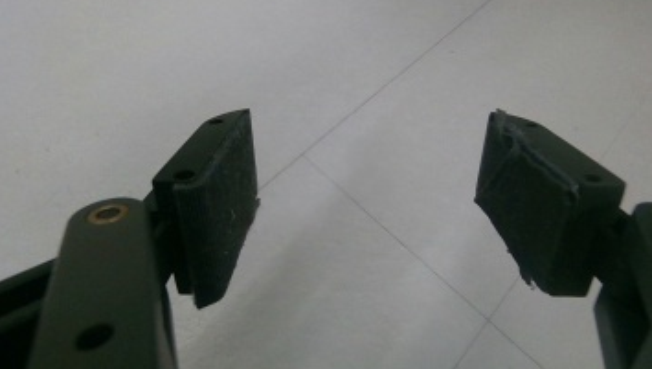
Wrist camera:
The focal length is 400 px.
Between pixel x=123, y=50 and pixel x=329, y=325, which is at greater depth? Return JSON. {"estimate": "pixel x=123, y=50"}
How far is pixel x=445, y=184 away from pixel x=2, y=169, in inches? Return JSON. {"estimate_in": 7}
How far into the scene is pixel x=445, y=184, counting from the camera, in inches? Return JSON. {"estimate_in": 6}
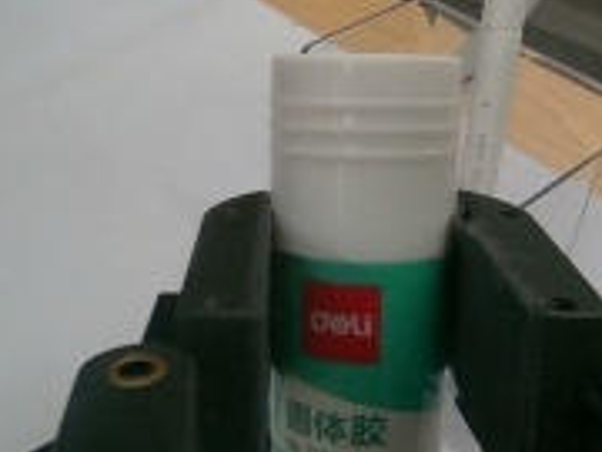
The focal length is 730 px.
Between pixel x=295, y=1 and pixel x=195, y=82, which is at greater depth? Return JSON. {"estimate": "pixel x=295, y=1"}
How far is pixel x=225, y=192 away from pixel x=31, y=279, in inches? Return JSON. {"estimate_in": 4}
How far into the scene is pixel x=1, y=299, counting from the camera, in inches? Return JSON. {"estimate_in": 12}
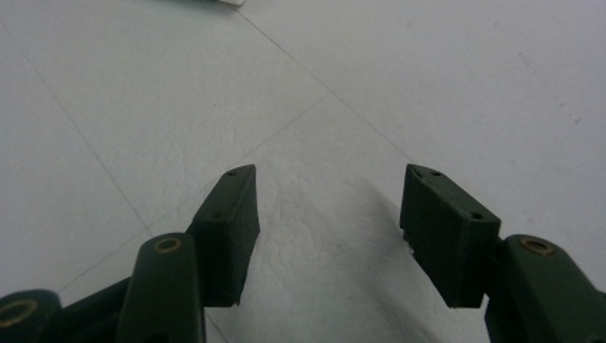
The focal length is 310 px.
Between pixel x=110, y=133 and pixel x=116, y=262, which is at greater depth? Return JSON. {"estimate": "pixel x=110, y=133"}
How far is pixel x=116, y=262 away from pixel x=378, y=157, in inches? Return JSON. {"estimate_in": 4}
How far into the scene is pixel x=225, y=49, counting from the camera, in inches? Return JSON. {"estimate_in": 6}
